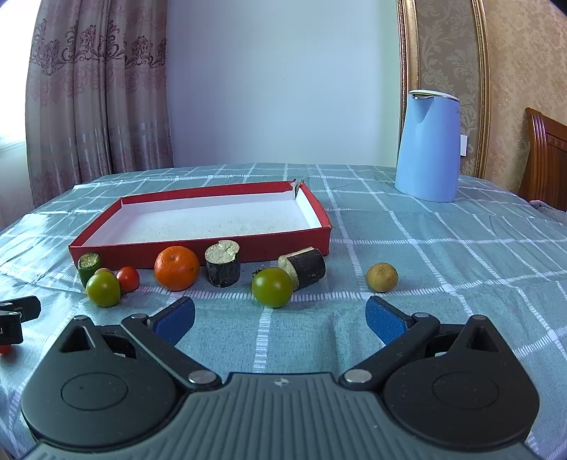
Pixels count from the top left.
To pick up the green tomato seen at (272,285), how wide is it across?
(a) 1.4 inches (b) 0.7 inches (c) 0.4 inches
(a) 1.4 inches
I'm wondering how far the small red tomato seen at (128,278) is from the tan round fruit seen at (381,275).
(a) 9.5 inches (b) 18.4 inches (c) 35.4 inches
(a) 9.5 inches
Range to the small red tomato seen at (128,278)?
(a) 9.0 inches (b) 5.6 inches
(a) 9.0 inches
